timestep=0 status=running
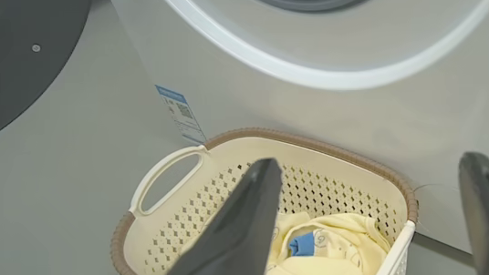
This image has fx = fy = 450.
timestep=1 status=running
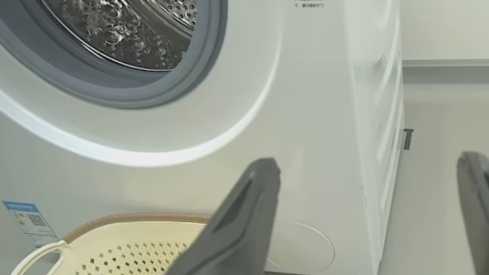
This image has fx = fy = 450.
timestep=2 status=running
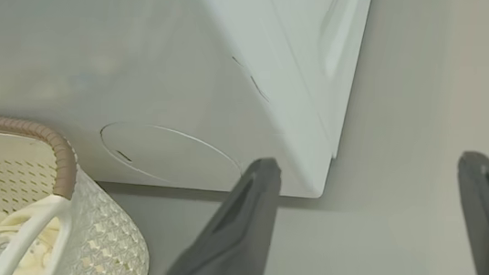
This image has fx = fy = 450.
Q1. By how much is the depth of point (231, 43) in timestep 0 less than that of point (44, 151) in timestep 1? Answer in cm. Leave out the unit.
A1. 16.4

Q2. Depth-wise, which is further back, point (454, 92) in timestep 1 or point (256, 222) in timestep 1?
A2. point (454, 92) in timestep 1

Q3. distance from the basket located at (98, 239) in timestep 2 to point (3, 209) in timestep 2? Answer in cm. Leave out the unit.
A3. 19.4

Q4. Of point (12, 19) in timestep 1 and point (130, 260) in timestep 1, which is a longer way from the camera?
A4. point (130, 260) in timestep 1

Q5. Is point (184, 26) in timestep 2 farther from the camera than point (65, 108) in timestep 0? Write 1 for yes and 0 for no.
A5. 0

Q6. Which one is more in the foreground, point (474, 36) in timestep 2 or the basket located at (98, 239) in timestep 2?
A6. basket located at (98, 239) in timestep 2

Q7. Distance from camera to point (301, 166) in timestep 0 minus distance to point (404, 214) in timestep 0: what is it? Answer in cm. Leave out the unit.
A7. 10.9

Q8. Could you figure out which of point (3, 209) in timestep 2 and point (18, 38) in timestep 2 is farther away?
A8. point (3, 209) in timestep 2

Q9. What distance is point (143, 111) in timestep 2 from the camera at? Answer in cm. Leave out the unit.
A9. 31.5

